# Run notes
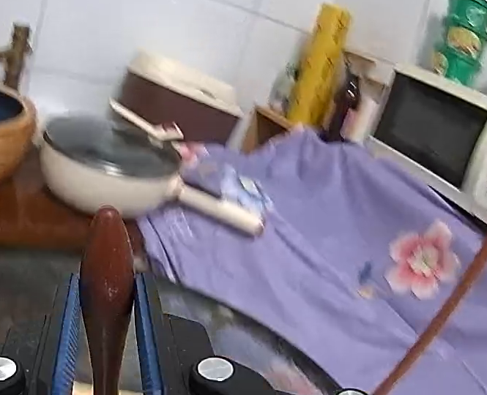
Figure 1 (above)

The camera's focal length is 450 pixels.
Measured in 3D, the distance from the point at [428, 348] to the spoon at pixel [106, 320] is 81.4 cm.
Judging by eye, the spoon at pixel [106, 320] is 10.6 cm from the camera.
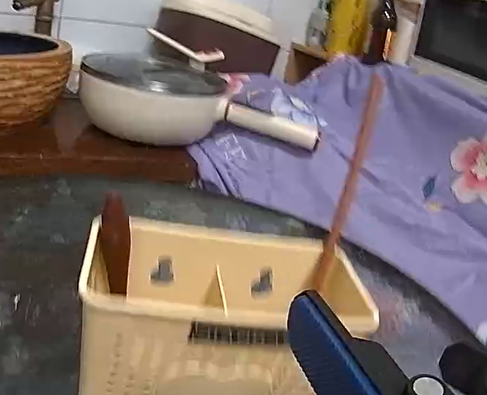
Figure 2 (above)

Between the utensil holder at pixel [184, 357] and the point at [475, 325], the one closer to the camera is the utensil holder at pixel [184, 357].
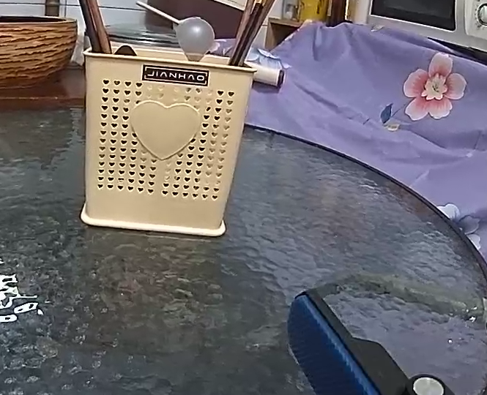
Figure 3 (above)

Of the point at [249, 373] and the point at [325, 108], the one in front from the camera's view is the point at [249, 373].
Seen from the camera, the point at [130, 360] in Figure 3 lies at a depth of 25.4 cm.
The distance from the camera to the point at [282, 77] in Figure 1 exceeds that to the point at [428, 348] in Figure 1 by 62.8 cm.
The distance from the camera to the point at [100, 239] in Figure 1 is 11.3 cm.
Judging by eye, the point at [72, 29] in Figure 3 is 89.4 cm from the camera.
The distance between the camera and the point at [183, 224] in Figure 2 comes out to 57.8 cm.
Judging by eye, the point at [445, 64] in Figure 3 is 92.1 cm from the camera.
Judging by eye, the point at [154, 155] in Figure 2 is 77.0 cm from the camera.
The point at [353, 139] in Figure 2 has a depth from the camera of 91.7 cm.
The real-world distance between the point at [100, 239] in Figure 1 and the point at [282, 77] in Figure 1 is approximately 135.2 cm.
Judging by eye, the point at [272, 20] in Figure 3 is 148.4 cm from the camera.
